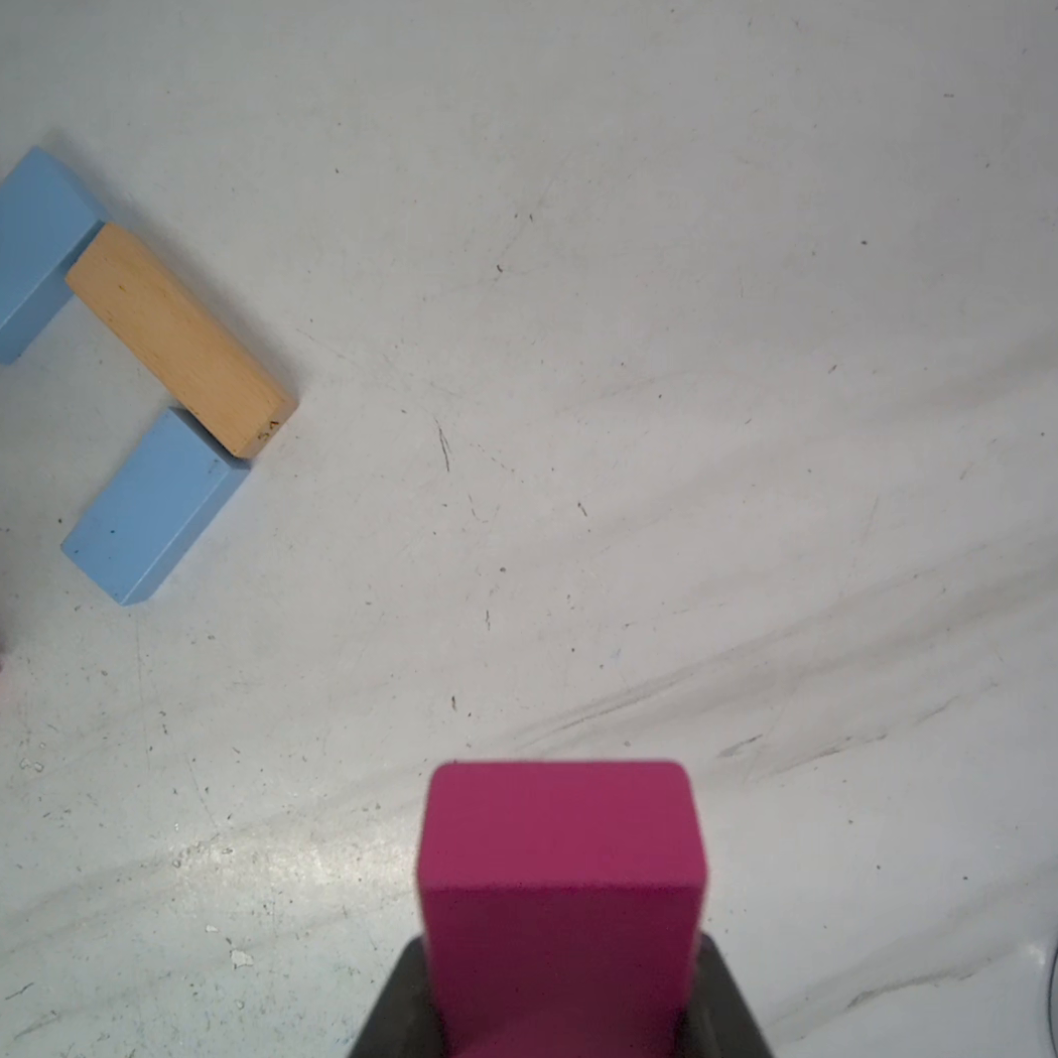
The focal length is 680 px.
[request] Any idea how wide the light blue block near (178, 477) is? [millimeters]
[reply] 32
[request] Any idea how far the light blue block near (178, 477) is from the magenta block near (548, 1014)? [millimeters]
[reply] 212
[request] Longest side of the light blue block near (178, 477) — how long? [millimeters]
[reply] 61
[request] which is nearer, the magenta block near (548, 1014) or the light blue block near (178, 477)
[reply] magenta block
